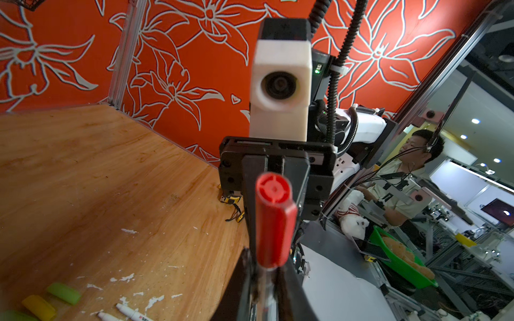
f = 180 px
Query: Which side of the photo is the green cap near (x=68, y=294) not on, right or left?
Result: right
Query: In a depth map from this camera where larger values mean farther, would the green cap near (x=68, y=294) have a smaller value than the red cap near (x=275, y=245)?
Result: no
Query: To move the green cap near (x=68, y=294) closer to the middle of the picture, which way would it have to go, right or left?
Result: right
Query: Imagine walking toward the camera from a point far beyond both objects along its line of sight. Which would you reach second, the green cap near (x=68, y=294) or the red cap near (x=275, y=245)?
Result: the red cap
